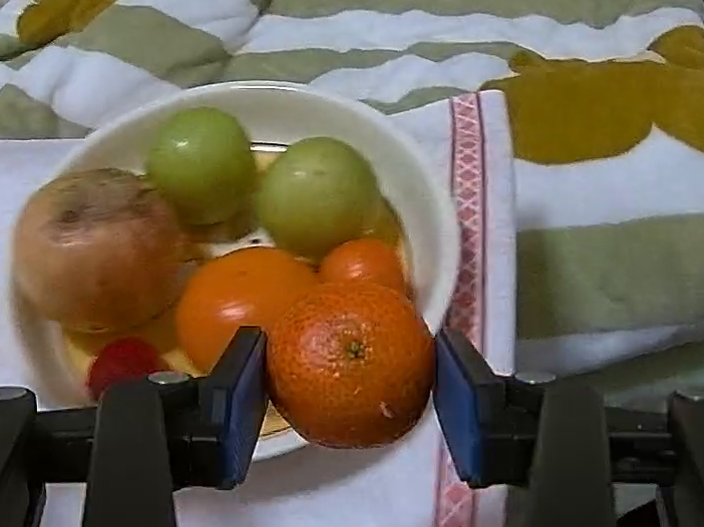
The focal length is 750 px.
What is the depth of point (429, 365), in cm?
13.1
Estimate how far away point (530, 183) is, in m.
0.499
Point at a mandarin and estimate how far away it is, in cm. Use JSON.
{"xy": [351, 364], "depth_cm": 12.4}
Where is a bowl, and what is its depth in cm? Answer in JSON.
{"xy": [436, 193], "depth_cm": 31.6}
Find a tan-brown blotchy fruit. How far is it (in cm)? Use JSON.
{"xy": [100, 248], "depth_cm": 27.1}
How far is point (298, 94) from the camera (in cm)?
36.7
